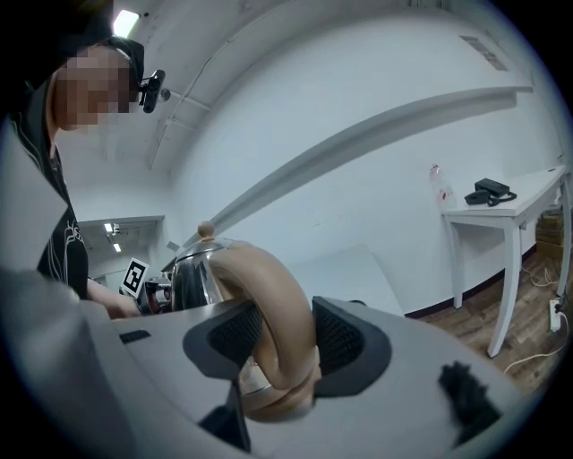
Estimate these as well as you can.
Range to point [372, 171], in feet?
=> 2.6
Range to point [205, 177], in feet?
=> 4.8
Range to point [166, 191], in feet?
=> 6.6
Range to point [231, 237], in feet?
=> 4.9
